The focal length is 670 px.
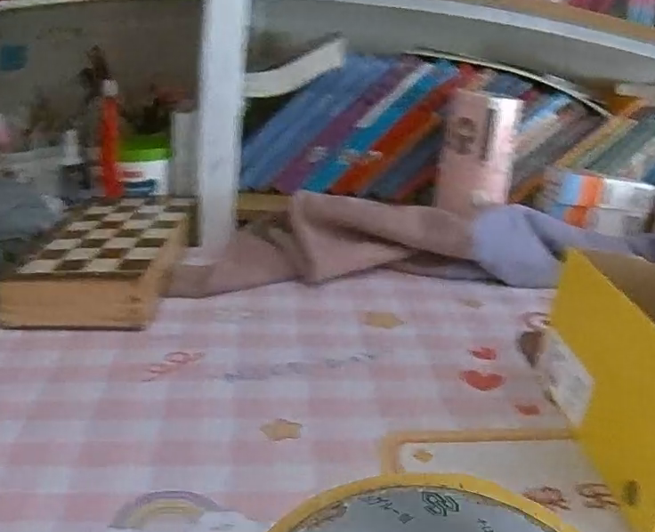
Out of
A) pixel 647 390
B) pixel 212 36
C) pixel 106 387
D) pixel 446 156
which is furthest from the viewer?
pixel 446 156

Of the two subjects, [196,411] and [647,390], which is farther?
[196,411]

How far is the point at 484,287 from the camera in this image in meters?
0.731

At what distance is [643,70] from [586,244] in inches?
16.59

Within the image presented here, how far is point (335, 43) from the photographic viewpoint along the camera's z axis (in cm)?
77.0

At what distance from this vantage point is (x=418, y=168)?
861 mm

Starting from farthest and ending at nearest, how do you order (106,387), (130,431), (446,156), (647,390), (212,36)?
(446,156) > (212,36) > (106,387) > (130,431) > (647,390)

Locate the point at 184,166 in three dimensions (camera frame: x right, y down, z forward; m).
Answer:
(-0.184, -0.132, 0.840)

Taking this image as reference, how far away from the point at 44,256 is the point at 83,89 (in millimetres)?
453

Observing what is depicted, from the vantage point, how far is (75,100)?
3.206 ft

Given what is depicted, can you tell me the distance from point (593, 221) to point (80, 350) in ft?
2.096

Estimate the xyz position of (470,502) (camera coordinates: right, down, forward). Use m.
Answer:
(0.032, 0.052, 0.139)

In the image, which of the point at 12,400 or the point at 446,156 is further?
the point at 446,156

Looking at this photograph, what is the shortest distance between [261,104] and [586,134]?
0.432m

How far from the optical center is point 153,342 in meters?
0.569

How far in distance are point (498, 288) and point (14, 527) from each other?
0.559 metres

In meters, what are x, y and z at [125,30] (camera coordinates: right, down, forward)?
(-0.324, -0.383, 0.981)

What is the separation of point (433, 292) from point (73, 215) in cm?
42.9

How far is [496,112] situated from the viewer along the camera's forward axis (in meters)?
0.746

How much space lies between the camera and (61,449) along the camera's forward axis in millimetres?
423

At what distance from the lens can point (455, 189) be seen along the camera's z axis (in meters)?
0.800

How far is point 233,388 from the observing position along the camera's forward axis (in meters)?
0.505

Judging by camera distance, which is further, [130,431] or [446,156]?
[446,156]
